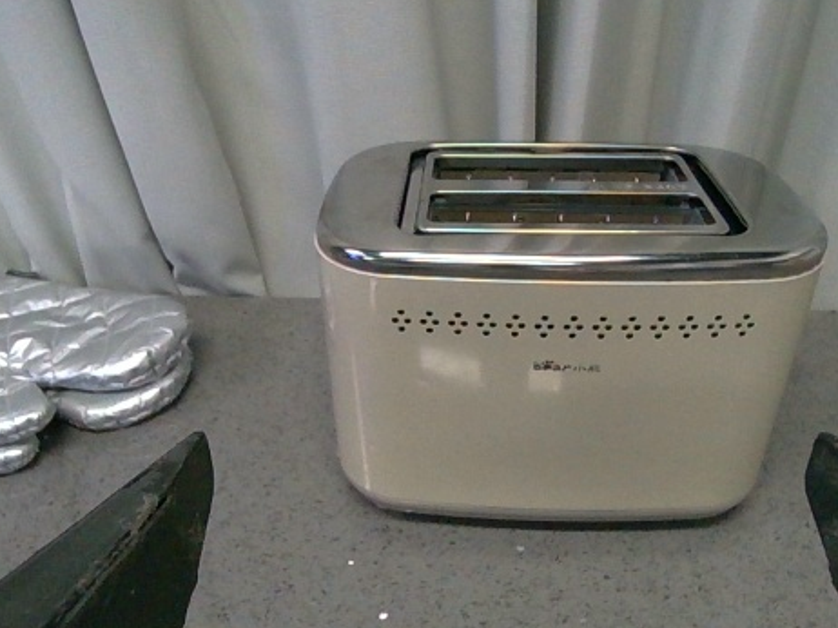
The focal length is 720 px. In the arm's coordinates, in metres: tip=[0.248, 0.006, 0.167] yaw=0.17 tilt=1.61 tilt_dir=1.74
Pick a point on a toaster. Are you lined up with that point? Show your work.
Toaster: pixel (566, 322)
Where the gripper would land if it went straight down: below the picture
Error right in the picture ≈ 0.050 m
Error up in the picture ≈ 0.211 m
Picture right, in the arm's axes = (cos(yaw), sin(yaw)) = (cos(0.17), sin(0.17)) = (0.986, 0.169)
Picture up, in the arm's axes = (-sin(yaw), cos(yaw)) = (-0.169, 0.986)
Move = error right × picture right + error up × picture up = 0.050 × (0.986, 0.169) + 0.211 × (-0.169, 0.986) = (0.014, 0.216) m
New position = tip + move = (0.248, 0.006) + (0.014, 0.216) = (0.262, 0.222) m
Distance to move = √(0.014² + 0.216²) = 0.216 m
Lined up (within 0.02 m)? 0.216 ≥ 0.02, so no
